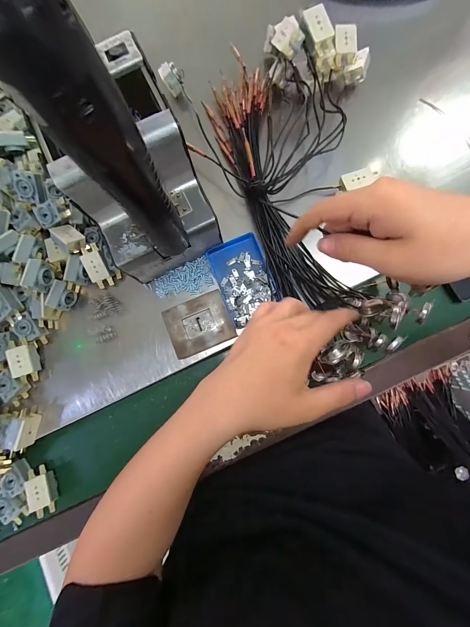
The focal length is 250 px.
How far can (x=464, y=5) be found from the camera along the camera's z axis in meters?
0.434

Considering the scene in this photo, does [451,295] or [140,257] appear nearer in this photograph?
[140,257]

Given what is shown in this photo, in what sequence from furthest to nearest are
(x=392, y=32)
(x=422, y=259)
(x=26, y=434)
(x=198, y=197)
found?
(x=392, y=32), (x=26, y=434), (x=198, y=197), (x=422, y=259)

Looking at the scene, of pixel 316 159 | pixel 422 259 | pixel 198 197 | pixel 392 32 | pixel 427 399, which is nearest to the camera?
pixel 422 259

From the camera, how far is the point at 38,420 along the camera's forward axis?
32.8 cm

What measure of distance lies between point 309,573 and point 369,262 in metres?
0.257

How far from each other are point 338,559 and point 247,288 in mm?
280

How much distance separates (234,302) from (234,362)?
12.0cm

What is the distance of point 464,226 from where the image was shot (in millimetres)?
154

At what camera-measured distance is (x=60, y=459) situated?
13.65 inches

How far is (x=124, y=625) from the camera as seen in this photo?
0.643ft

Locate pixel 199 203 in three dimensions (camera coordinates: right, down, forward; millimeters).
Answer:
(-39, -121, 277)

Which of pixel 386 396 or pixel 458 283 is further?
pixel 386 396

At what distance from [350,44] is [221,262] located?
0.324 m

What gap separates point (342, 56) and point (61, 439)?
0.635m

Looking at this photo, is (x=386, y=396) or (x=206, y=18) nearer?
(x=206, y=18)

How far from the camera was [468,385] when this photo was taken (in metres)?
0.833

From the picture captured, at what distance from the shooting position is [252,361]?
21.8cm

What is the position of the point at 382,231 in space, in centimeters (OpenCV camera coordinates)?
(10.3, -5.7, 17.5)

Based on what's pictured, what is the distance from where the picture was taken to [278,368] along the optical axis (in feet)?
0.691

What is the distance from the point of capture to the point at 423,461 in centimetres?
79.7

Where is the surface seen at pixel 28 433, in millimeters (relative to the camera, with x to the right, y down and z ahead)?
(-261, 152, 318)

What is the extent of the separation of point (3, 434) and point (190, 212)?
35.5 centimetres
